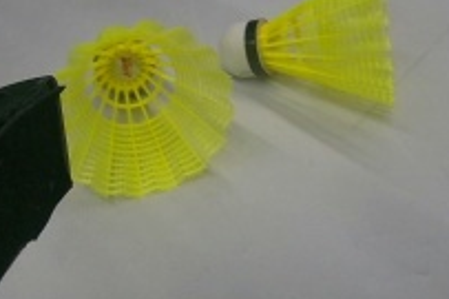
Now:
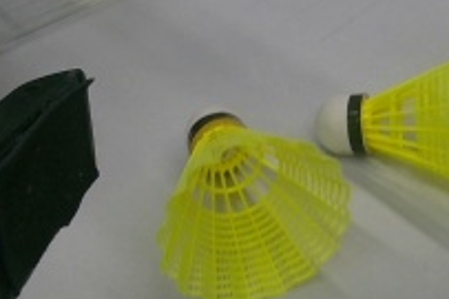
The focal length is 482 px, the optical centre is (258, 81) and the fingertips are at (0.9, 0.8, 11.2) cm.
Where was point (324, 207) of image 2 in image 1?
[212, 107]
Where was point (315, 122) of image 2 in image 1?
[218, 47]
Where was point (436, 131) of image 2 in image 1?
[325, 44]
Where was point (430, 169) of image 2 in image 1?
[318, 79]
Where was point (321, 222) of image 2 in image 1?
[211, 122]
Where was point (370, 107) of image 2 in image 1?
[266, 28]
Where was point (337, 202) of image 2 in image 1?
[222, 99]
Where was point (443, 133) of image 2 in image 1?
[331, 46]
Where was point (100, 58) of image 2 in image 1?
[26, 7]
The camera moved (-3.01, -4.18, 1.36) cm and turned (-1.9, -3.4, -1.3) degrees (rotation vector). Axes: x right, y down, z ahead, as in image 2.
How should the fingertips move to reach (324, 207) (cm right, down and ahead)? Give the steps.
In image 1: (212, 107)
Lens distortion: small
With the camera's turn undone = (212, 107) rotated by (1.9, 3.4, 1.3) degrees = (240, 90)
Disparity in y = 90 − 207 = -117 px
Pixels from centre = 90 − 81 = 9 px
Depth = (focal length × move down − pixels from centre × move ahead) / disparity = (482 × (-4.18) − 9 × 1.36) / (-117) = (-2014.76 − 12.24) / (-117) = -2027 / (-117) = 17.3 cm
Right of the camera = (x − centre x) × depth / focal length = (324 − 258) × 17.3 / 482 = 2.4 cm
Down from the camera = (y − centre y) × depth / focal length = (207 − 81) × 17.3 / 482 = 4.5 cm
Offset = (right, down, depth) − fingertips = (2.4, 4.5, 17.3) − (0.9, 0.8, 11.2) = (1.5, 3.7, 6.1) cm
Between the fingers? no
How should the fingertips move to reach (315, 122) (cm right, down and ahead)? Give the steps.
In image 1: (218, 47)
Lens distortion: small
With the camera's turn undone = (218, 47) rotated by (1.9, 3.4, 1.3) degrees = (248, 30)
Disparity in y = 30 − 122 = -92 px
Pixels from centre = 30 − 81 = -51 px
Depth = (focal length × move down − pixels from centre × move ahead) / disparity = (482 × (-4.18) − (-51) × 1.36) / (-92) = (-2014.76 − (-69.36)) / (-92) = -1945.4 / (-92) = 21.1 cm
Right of the camera = (x − centre x) × depth / focal length = (315 − 258) × 21.1 / 482 = 2.5 cm
Down from the camera = (y − centre y) × depth / focal length = (122 − 81) × 21.1 / 482 = 1.8 cm
Offset = (right, down, depth) − fingertips = (2.5, 1.8, 21.1) − (0.9, 0.8, 11.2) = (1.6, 1.0, 9.9) cm
Between the fingers? no
